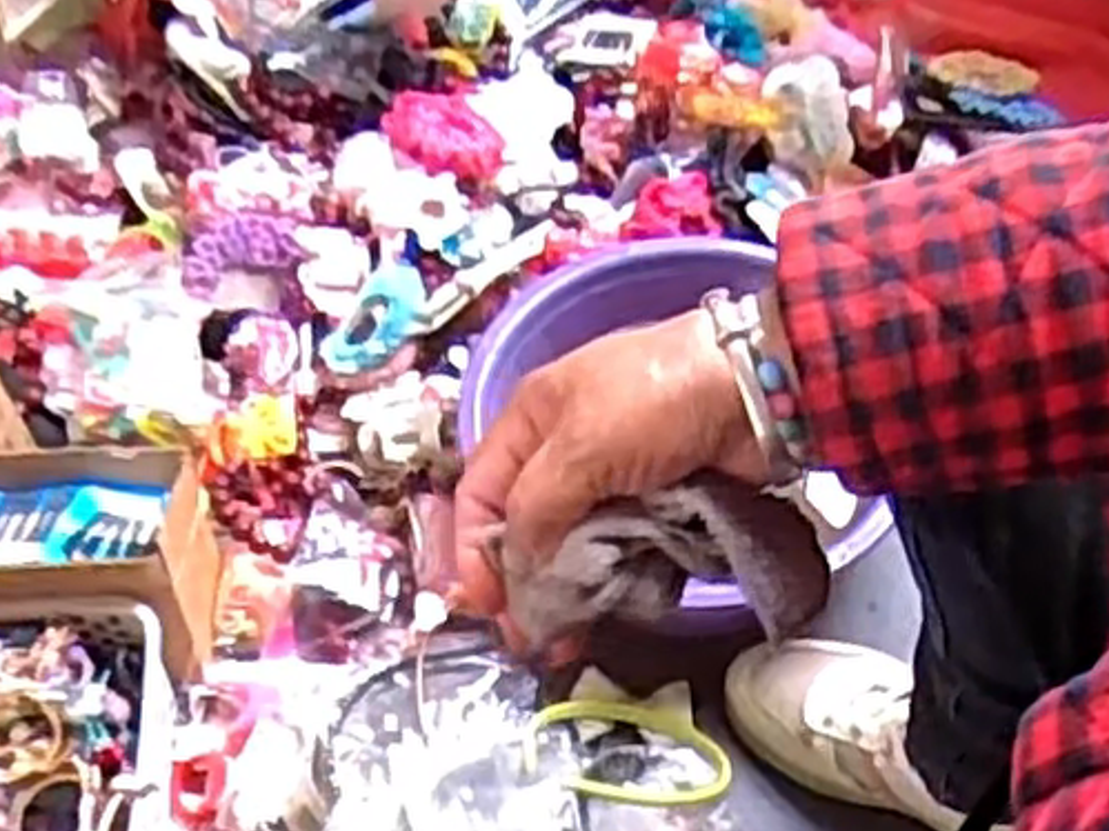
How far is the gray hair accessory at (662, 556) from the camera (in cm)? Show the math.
Edges: (504, 571), (826, 556)
Physical size: about 10.5 cm
Apparent size = sqrt((826 - 504)^2 + (571 - 556)^2) = 322 px
Focal length: about 1410 px
Distance = focal length * physical size / apparent size = 1410 * 10.5 / 322 = 46.0 cm
